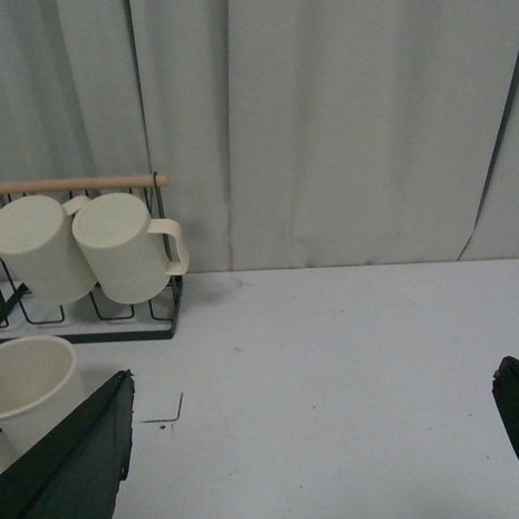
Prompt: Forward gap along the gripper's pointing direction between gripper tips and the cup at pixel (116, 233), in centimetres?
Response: 30.7 centimetres from the fingertips.

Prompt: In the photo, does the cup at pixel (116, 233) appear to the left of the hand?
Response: yes

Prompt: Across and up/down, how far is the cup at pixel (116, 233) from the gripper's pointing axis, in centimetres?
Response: It's 14.5 centimetres left and 10.9 centimetres down in the gripper's frame.

